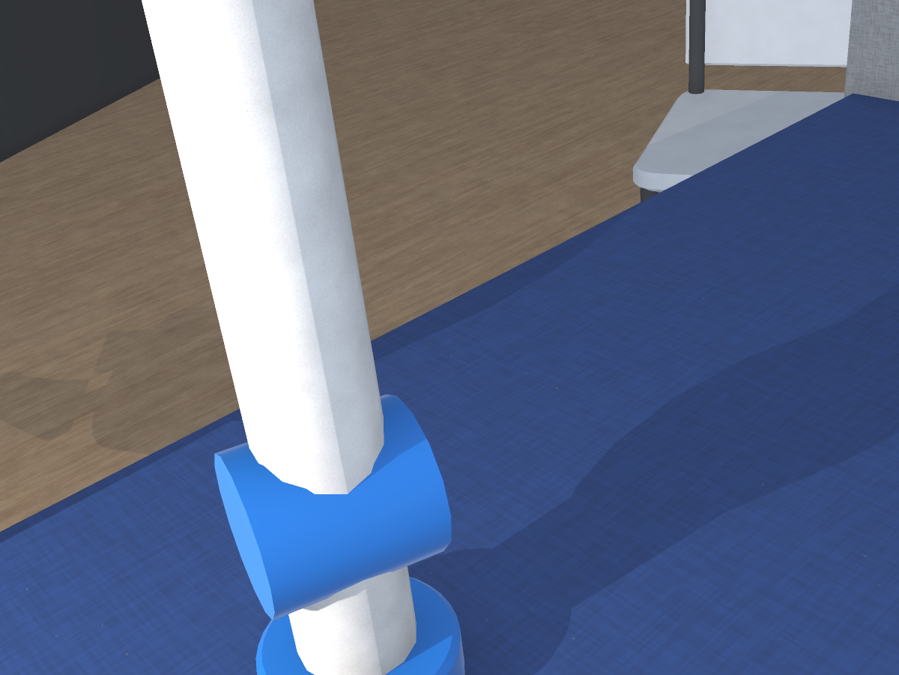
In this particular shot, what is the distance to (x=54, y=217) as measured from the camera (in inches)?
118.72

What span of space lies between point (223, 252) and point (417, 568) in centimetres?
31.2

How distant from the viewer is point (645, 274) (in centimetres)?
102.4

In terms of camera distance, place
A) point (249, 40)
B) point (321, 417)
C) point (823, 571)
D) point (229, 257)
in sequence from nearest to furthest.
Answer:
point (249, 40) < point (229, 257) < point (321, 417) < point (823, 571)

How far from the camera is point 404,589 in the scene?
57.5 centimetres

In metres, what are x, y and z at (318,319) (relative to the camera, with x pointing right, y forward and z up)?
(-0.057, 0.476, 0.008)

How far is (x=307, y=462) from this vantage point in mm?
506

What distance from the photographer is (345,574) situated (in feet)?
1.732

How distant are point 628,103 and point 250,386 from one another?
3.043 meters

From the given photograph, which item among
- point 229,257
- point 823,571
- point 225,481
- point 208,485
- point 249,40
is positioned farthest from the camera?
point 208,485

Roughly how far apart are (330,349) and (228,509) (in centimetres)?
13.4

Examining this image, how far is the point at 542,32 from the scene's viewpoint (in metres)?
4.195

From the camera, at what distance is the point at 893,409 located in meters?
0.799

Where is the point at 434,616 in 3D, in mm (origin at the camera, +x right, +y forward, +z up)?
(-8, 613, -158)

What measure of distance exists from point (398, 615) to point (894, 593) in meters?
0.298

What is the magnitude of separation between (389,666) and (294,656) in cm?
5.6

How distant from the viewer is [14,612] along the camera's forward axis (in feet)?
2.306

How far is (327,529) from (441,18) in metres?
4.281

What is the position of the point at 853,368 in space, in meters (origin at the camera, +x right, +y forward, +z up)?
(0.317, 0.852, -0.024)

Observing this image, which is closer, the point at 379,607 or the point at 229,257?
the point at 229,257

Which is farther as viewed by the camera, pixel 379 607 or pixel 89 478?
pixel 89 478

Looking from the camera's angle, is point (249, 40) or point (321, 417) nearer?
point (249, 40)

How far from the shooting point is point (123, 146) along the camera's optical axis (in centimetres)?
349.3
